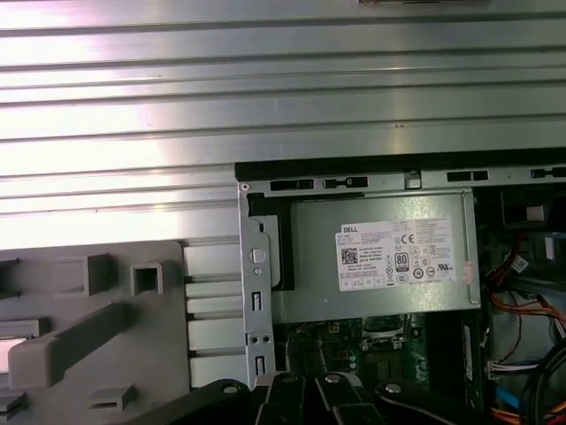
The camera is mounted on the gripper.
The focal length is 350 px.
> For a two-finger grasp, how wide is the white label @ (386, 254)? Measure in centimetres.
4
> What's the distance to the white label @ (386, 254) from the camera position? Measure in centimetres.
23
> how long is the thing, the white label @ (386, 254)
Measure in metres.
0.08
